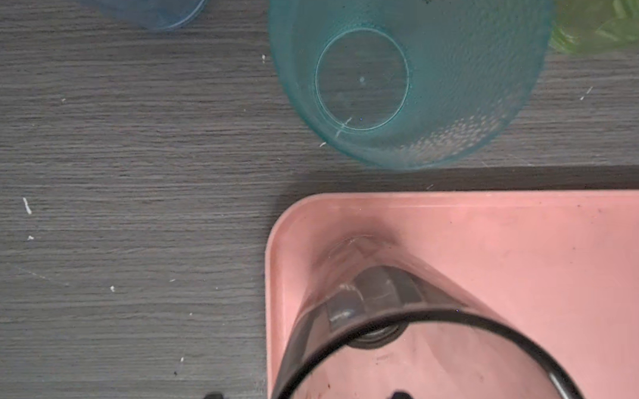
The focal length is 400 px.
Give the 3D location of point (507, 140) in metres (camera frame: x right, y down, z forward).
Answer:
(0.106, -0.032, 0.231)

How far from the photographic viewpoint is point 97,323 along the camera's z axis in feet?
0.79

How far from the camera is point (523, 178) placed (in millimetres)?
234

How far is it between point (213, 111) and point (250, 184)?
4.5 centimetres

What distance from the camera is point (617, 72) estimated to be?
228mm

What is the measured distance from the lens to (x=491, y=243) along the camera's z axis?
237mm

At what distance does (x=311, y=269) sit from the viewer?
23.5cm

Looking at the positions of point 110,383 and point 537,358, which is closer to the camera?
point 537,358

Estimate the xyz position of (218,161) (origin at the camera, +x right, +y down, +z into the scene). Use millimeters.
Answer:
(-59, -21, 230)

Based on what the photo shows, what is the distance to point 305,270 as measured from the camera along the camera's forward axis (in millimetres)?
236

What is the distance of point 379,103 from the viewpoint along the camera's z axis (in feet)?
0.74

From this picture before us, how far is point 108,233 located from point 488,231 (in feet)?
0.73

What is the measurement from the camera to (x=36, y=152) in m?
0.23

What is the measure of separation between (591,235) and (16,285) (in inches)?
13.52

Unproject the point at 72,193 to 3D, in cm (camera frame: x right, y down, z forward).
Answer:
(-14.7, -0.4, 23.1)

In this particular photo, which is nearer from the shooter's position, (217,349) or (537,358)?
(537,358)

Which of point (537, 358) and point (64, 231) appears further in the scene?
point (64, 231)

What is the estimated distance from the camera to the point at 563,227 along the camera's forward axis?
0.24 metres

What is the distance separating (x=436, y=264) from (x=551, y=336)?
0.08 metres

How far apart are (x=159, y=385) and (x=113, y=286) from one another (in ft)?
0.21

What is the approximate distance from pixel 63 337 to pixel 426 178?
0.780 feet
